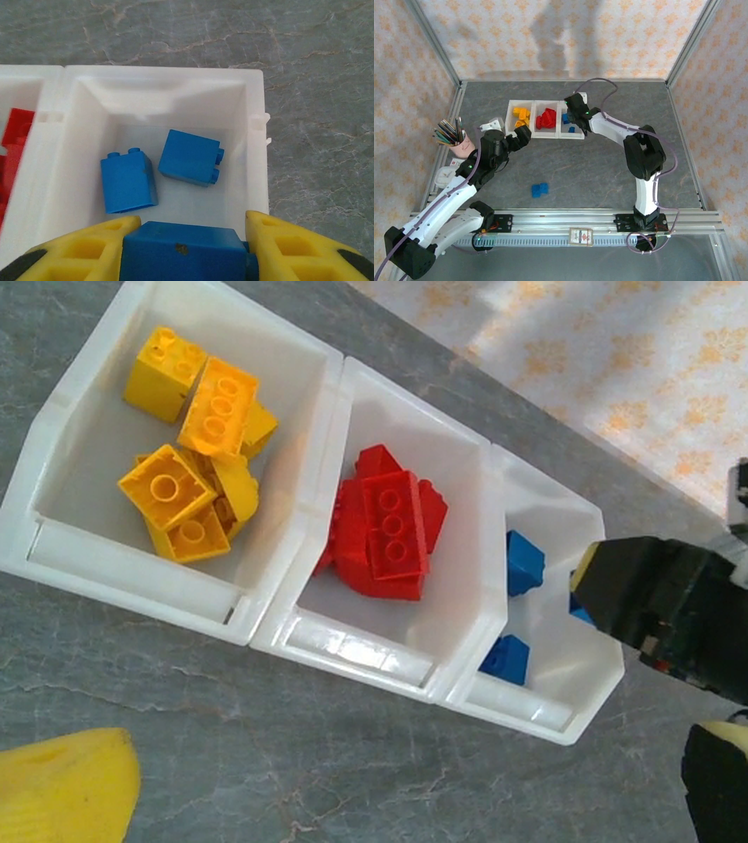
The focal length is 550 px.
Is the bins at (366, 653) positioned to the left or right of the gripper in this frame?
Left.
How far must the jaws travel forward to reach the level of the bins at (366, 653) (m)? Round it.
0.18 metres.
